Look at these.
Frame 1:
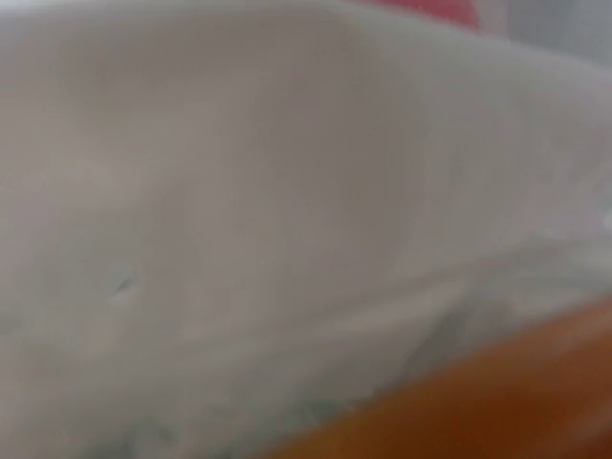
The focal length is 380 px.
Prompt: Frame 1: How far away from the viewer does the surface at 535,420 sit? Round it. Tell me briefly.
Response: Its depth is about 4cm.

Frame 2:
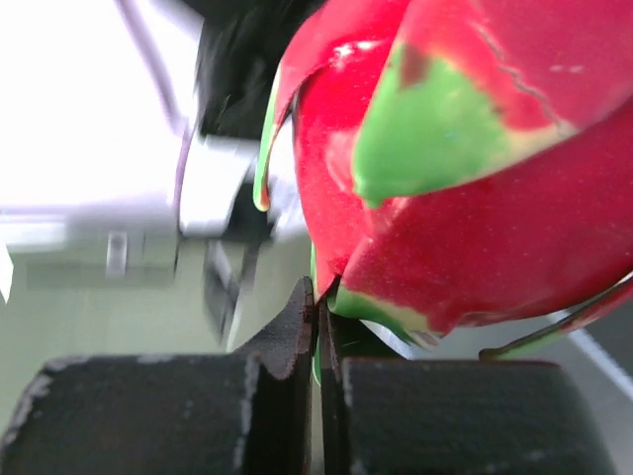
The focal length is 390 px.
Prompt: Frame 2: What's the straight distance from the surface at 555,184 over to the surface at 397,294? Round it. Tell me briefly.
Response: Roughly 4cm.

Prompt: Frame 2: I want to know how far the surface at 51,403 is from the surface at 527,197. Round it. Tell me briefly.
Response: Approximately 9cm.

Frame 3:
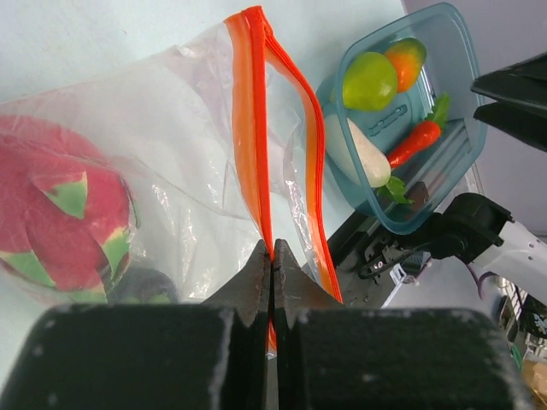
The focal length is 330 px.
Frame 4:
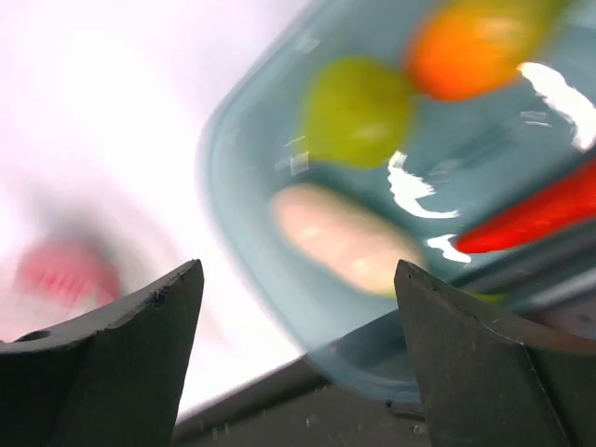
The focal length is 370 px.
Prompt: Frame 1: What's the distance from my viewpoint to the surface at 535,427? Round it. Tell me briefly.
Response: 4cm from the camera.

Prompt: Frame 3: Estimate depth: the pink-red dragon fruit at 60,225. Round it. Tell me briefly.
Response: Somewhere near 25cm.

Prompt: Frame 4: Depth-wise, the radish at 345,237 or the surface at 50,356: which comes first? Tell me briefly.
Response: It's the surface at 50,356.

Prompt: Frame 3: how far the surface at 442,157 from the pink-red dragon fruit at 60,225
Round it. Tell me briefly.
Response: They're about 57cm apart.

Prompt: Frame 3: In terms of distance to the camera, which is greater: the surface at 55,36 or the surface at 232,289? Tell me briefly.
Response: It would be the surface at 55,36.

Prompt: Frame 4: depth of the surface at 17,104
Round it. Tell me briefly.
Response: 43cm.

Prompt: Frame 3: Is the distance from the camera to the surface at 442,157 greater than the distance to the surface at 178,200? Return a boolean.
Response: true

